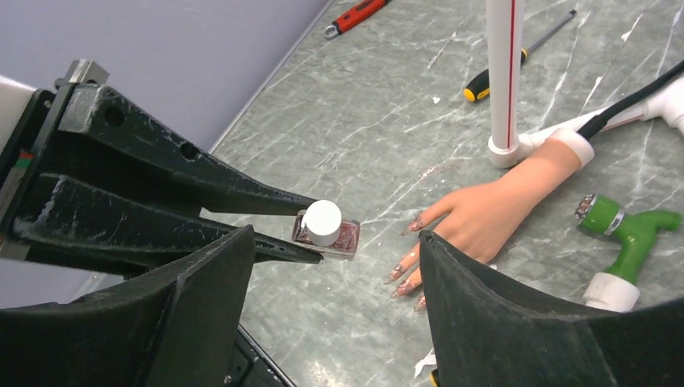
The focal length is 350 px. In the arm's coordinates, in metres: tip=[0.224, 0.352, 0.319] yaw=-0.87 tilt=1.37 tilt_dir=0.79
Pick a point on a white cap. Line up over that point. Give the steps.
White cap: pixel (321, 221)
Going straight down, the gripper lands at: (334, 235)
Gap right in the image ≈ -0.003 m
Gap up in the image ≈ 0.005 m
Image right, in the arm's axes = (cos(yaw), sin(yaw)) = (cos(-0.87), sin(-0.87)) = (0.645, -0.764)
Image up, in the arm's axes = (-sin(yaw), cos(yaw)) = (0.764, 0.645)
Move = gap right * image right + gap up * image up = -0.003 * (0.645, -0.764) + 0.005 * (0.764, 0.645) = (0.002, 0.006) m
New position = tip + move = (0.224, 0.352) + (0.002, 0.006) = (0.226, 0.358) m
Distance to move = sqrt(0.002^2 + 0.006^2) = 0.006 m
Lined up before moving (within 0.02 m)? 0.006 < 0.02, so yes
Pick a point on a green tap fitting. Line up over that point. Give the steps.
Green tap fitting: pixel (602, 218)
Going straight down, the gripper lands at: (334, 235)
Gap right in the image ≈ 0.170 m
Gap up in the image ≈ 0.088 m
Image right, in the arm's axes = (cos(yaw), sin(yaw)) = (cos(-0.87), sin(-0.87)) = (0.645, -0.764)
Image up, in the arm's axes = (-sin(yaw), cos(yaw)) = (0.764, 0.645)
Move = gap right * image right + gap up * image up = 0.170 * (0.645, -0.764) + 0.088 * (0.764, 0.645) = (0.177, -0.073) m
New position = tip + move = (0.224, 0.352) + (0.177, -0.073) = (0.401, 0.279) m
Distance to move = sqrt(0.177^2 + (-0.073)^2) = 0.191 m
Lined up before moving (within 0.02 m)? 0.191 >= 0.02, so no
